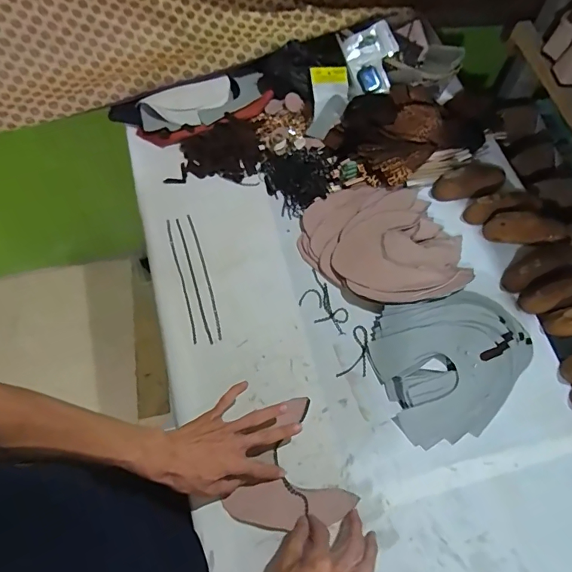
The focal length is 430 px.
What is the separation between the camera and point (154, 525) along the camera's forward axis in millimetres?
445

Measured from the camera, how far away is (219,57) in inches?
33.13

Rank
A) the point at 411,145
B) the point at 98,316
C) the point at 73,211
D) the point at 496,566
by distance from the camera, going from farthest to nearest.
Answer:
the point at 73,211 > the point at 98,316 > the point at 411,145 > the point at 496,566

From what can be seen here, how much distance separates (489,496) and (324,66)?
78.4cm

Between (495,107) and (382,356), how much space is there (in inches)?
23.95

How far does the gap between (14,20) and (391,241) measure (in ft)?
2.56

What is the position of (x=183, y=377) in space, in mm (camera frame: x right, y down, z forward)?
(-151, 135, 634)

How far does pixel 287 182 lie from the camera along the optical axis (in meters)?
0.79

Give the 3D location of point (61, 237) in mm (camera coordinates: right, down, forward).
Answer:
(-948, -205, 1821)

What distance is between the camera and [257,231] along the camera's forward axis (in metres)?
0.76

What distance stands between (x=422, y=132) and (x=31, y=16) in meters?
0.74

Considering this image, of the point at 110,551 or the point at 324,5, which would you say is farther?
the point at 324,5

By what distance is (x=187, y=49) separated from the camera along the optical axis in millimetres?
891

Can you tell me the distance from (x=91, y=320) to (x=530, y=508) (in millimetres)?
1464

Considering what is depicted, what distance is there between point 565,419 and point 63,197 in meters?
1.79

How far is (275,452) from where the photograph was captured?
60.5cm

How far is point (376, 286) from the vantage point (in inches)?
26.96

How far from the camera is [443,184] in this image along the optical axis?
30.25 inches

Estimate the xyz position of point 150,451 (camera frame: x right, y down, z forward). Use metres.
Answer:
(-0.149, 0.182, 0.473)

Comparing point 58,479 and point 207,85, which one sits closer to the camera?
point 58,479

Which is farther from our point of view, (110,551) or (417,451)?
(417,451)

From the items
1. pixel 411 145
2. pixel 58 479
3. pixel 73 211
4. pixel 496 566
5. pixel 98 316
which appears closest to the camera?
pixel 58 479

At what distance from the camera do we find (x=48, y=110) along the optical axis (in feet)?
2.68
